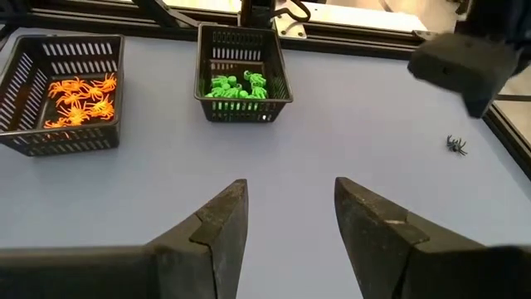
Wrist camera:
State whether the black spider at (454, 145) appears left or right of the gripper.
right
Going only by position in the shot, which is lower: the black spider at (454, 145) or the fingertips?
the fingertips
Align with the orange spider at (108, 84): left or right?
left
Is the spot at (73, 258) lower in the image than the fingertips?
yes
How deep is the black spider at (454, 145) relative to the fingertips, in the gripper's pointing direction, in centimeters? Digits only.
26.4
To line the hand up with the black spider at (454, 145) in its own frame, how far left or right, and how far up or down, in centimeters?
26.1 to the right; 7.6 down
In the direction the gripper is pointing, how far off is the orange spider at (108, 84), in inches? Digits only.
10.2
